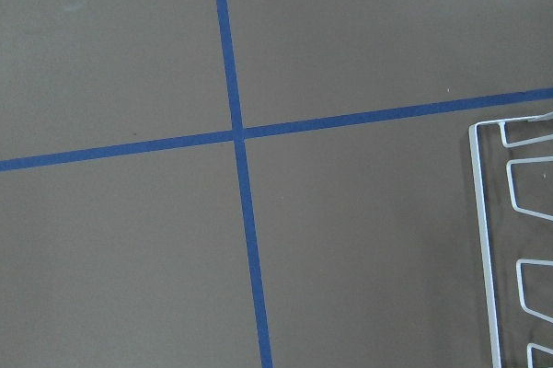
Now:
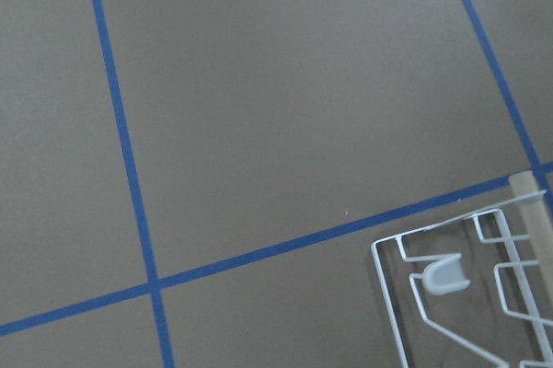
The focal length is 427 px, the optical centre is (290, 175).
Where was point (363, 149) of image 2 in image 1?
[480, 23]
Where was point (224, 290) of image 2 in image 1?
[310, 149]
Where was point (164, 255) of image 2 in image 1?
[251, 105]
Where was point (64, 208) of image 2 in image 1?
[152, 41]
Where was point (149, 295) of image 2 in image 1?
[232, 142]
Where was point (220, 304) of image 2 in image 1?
[303, 163]
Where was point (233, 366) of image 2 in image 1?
[309, 224]
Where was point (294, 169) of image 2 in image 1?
[400, 34]
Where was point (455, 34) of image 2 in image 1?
out of view
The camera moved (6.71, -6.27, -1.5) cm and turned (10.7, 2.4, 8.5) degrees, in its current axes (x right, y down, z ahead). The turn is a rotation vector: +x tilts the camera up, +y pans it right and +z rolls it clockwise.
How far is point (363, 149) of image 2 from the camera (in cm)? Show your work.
In image 1: (480, 23)
Lens distortion: small
With the camera's turn undone = (480, 23) rotated by (-10.7, -2.4, -8.5) degrees = (433, 87)
Disparity in x = 433 - 363 = 70 px
Pixels from centre = 433 - 290 = 143 px
Depth = (focal length * move right - pixels from centre * move ahead) / disparity = (427 * 6.71 - 143 * (-1.5)) / 70 = (2865.17 - (-214.5)) / 70 = 3079.67 / 70 = 44.0 cm
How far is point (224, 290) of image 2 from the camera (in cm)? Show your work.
In image 1: (310, 149)
Lens distortion: small
With the camera's turn undone = (310, 149) rotated by (-10.7, -2.4, -8.5) degrees = (294, 227)
Disparity in x = 294 - 224 = 70 px
Pixels from centre = 294 - 290 = 4 px
Depth = (focal length * move right - pixels from centre * move ahead) / disparity = (427 * 6.71 - 4 * (-1.5)) / 70 = (2865.17 - (-6)) / 70 = 2871.17 / 70 = 41.0 cm
